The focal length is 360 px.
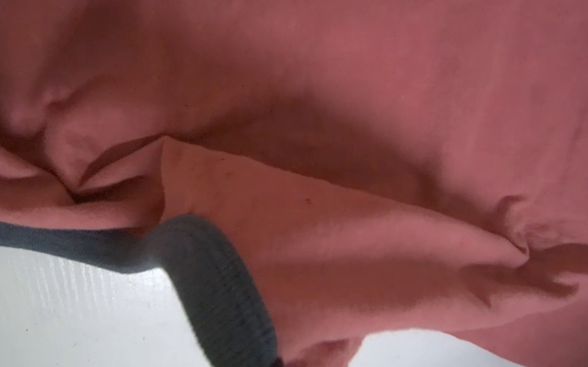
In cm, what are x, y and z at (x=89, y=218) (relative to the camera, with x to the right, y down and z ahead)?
(-9.3, 1.5, 15.1)

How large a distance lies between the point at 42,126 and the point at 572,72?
26.9 centimetres

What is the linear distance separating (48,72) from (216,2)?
75 millimetres

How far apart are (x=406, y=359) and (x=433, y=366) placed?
0.03m

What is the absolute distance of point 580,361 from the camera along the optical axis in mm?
319

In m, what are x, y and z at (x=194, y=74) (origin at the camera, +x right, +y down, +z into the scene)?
(-0.045, -0.046, 0.153)

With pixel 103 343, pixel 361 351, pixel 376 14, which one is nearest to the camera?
pixel 376 14

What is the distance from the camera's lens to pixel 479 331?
0.889 ft

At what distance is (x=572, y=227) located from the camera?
24.7 cm

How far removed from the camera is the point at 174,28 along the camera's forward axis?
14.5 cm

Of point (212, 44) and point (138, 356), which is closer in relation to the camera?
point (212, 44)

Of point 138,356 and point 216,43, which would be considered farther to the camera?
point 138,356

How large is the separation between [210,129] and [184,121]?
13 millimetres

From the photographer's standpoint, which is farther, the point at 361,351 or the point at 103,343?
the point at 361,351

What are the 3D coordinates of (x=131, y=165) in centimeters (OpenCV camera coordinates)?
(-7.5, -0.8, 15.4)

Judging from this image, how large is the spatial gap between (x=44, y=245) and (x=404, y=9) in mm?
198

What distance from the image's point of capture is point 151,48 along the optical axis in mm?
145

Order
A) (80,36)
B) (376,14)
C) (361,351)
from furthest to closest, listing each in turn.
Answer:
(361,351)
(376,14)
(80,36)

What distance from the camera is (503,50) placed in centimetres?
19.3

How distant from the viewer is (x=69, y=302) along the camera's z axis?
0.18 m

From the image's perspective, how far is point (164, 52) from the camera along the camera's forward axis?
0.15 metres

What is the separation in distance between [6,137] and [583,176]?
0.31 metres

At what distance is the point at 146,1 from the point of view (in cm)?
13.9
